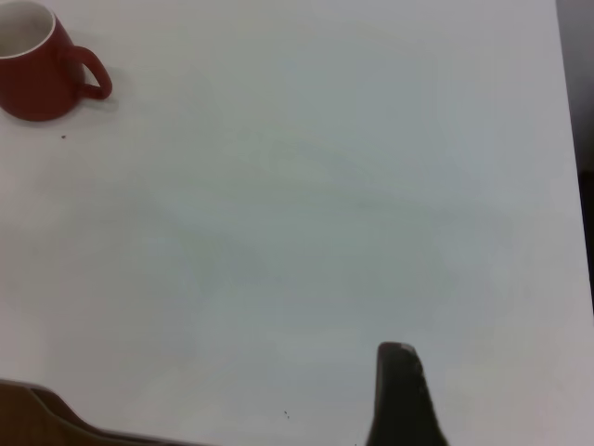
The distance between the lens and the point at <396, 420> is 9.3 cm.
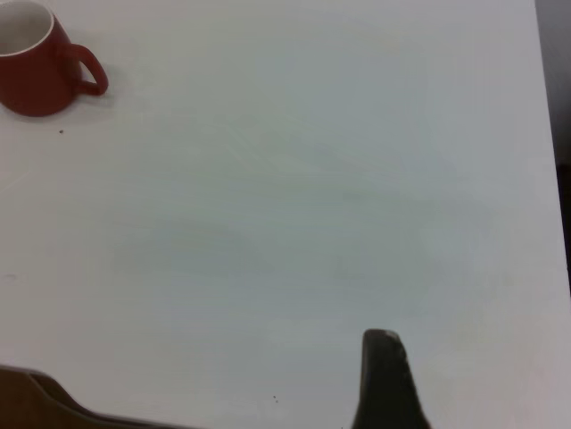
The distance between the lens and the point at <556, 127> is 93.2 cm.
